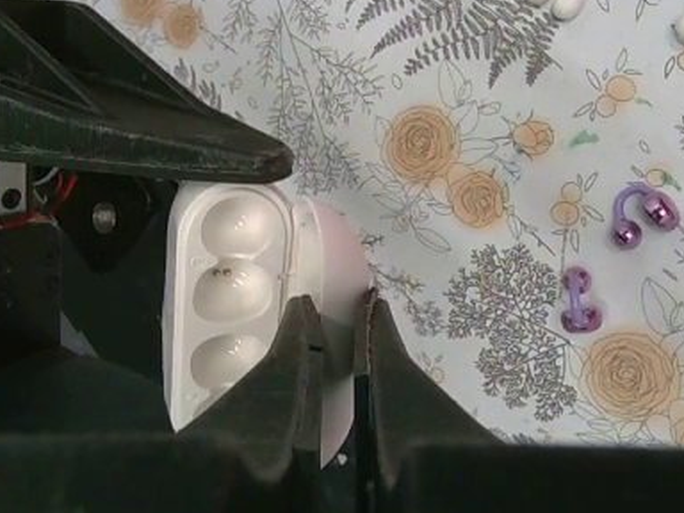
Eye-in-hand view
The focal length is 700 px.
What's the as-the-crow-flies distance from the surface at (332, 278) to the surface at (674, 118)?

about 9.0 inches

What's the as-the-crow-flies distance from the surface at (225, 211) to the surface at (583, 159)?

about 8.8 inches

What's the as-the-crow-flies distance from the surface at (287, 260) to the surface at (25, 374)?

about 3.6 inches

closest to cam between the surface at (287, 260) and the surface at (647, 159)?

the surface at (287, 260)

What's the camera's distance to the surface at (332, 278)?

about 5.4 inches

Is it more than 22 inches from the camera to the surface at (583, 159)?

no

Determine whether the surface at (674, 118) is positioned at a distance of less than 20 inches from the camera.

yes

